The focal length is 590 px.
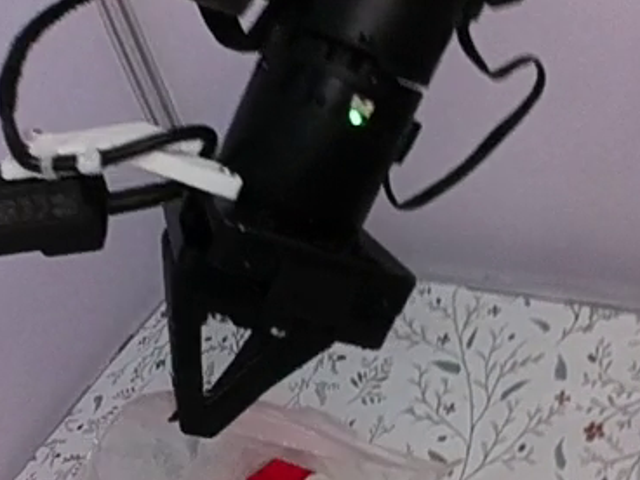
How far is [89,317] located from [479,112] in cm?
52.3

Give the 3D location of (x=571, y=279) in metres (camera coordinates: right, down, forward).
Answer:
(0.282, 0.042, 0.626)

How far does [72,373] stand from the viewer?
0.690m

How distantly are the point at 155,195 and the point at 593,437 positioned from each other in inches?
16.36

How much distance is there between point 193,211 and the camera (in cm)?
19.5

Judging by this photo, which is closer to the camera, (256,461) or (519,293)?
(256,461)

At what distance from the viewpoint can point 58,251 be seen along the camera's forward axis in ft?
0.561

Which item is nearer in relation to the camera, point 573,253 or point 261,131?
point 261,131

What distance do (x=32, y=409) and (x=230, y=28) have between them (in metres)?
0.601

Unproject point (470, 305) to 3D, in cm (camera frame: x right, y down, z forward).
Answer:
(15.9, 6.8, 60.9)

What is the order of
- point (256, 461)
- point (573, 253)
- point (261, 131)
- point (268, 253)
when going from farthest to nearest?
point (573, 253)
point (256, 461)
point (261, 131)
point (268, 253)

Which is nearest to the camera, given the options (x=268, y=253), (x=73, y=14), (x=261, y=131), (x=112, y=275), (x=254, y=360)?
(x=268, y=253)

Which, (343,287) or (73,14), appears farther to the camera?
(73,14)

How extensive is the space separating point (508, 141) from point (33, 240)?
0.498m

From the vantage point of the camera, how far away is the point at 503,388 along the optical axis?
0.510 meters

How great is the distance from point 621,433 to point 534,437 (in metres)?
0.076

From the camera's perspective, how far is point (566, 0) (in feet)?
1.484

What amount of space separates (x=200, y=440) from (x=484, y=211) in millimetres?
388

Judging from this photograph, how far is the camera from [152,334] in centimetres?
73.2

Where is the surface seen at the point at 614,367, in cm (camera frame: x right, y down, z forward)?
(26.8, 11.5, 48.5)

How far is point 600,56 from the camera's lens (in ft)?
1.532

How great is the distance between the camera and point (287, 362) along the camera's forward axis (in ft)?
0.707

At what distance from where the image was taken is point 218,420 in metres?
0.223
